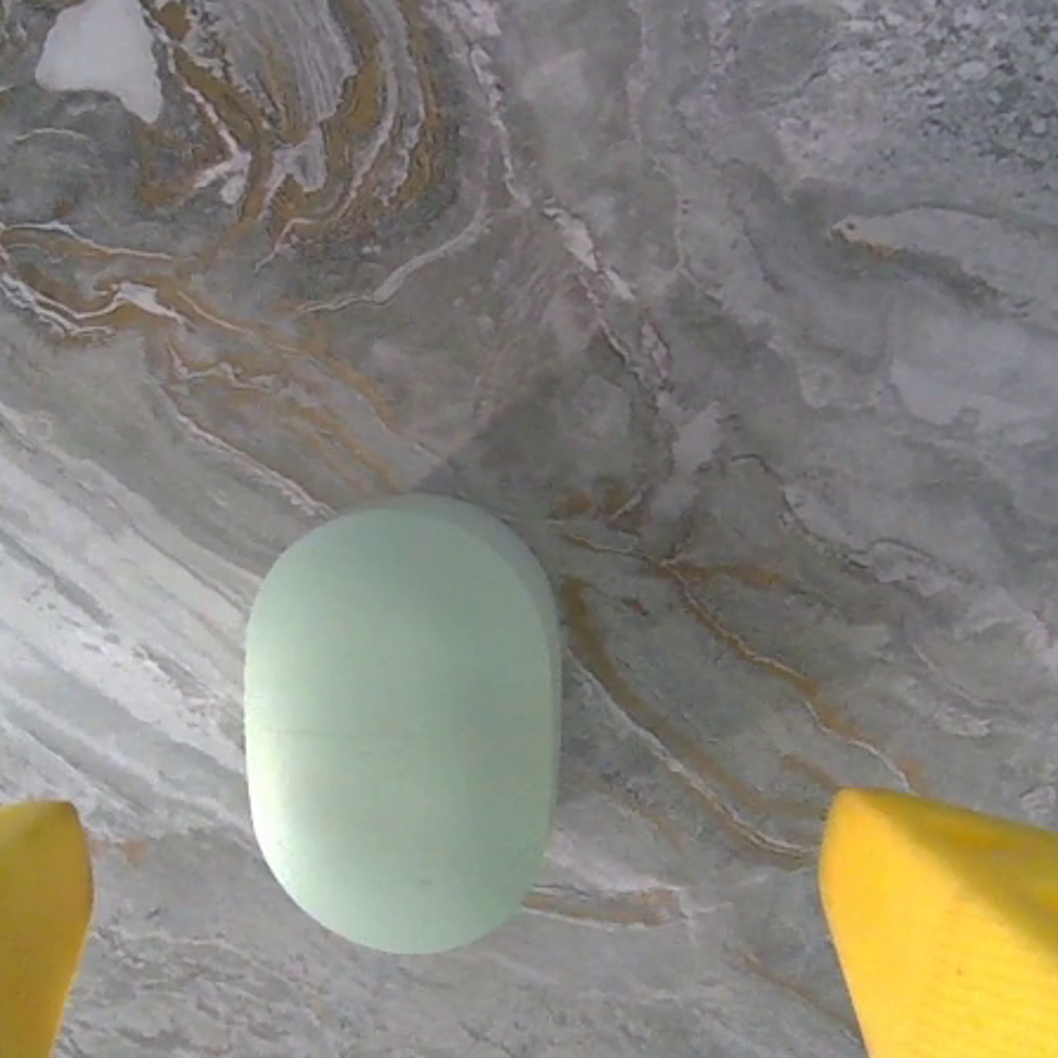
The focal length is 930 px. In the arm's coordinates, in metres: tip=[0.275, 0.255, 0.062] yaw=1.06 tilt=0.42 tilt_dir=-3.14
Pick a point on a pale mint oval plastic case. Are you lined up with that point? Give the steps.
Pale mint oval plastic case: at (403, 626)
Spot straight below the gripper: (487, 774)
Error right in the picture ≈ -0.009 m
Error up in the picture ≈ 0.019 m
Picture right, in the arm's axes = (cos(yaw), sin(yaw)) = (cos(1.06), sin(1.06)) = (0.489, 0.872)
Picture up, in the arm's axes = (-sin(yaw), cos(yaw)) = (-0.872, 0.489)
Move = error right × picture right + error up × picture up = -0.009 × (0.489, 0.872) + 0.019 × (-0.872, 0.489) = (-0.021, 0.001) m
Goal = tip + move = (0.275, 0.255) + (-0.021, 0.001) = (0.254, 0.256) m
Distance to move = √((-0.021)² + 0.001²) = 0.021 m
Lined up (within 0.02 m)? 0.021 ≥ 0.02, so no
